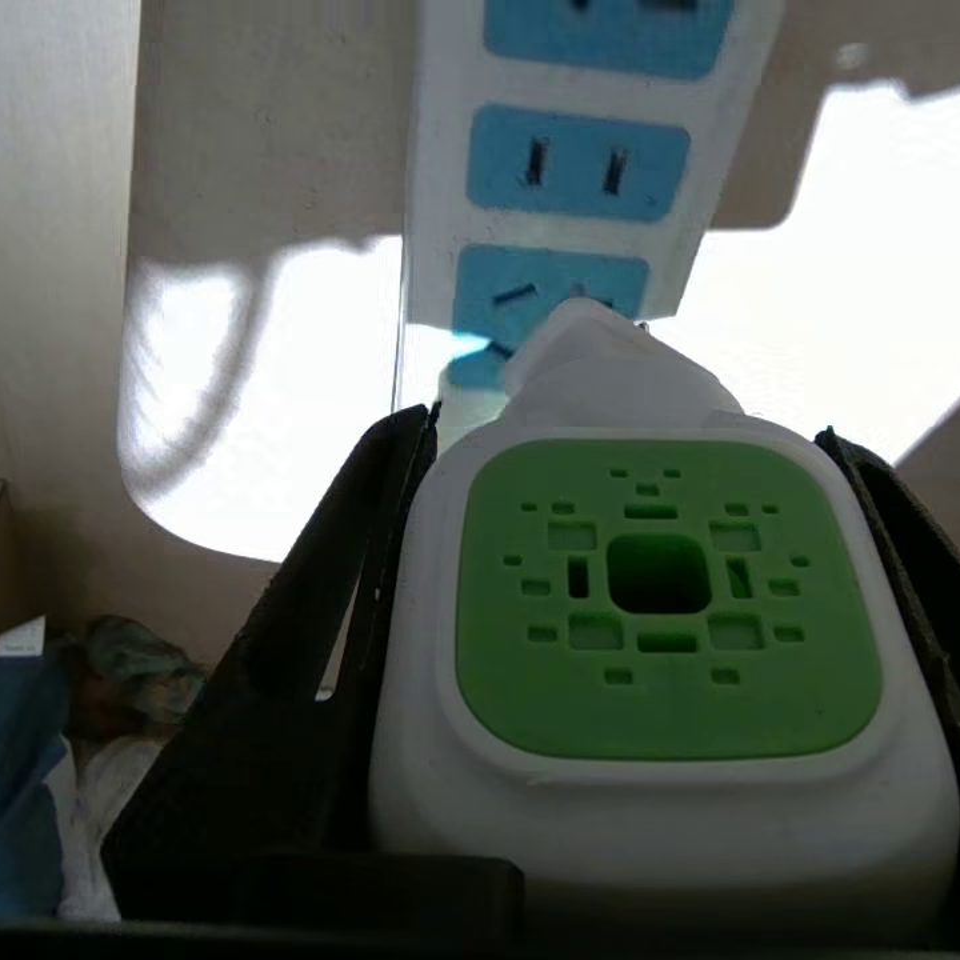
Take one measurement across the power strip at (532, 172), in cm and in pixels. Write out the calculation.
True size ≈ 5.8 cm
Edge pixels: (411, 167), (723, 182)
Size in pixels = √((723 - 411)² + (182 - 167)²) = 312 px
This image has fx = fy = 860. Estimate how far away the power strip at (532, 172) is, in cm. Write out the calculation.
Depth = focal length × true size / size in pixels = 860 × 5.8 / 312 = 16.0 cm
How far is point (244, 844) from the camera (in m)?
0.06
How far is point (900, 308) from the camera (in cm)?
22.1
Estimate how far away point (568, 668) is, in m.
0.07
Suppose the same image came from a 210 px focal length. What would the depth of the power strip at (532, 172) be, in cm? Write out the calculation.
Depth = focal length × true size / size in pixels = 210 × 5.8 / 312 = 3.9 cm
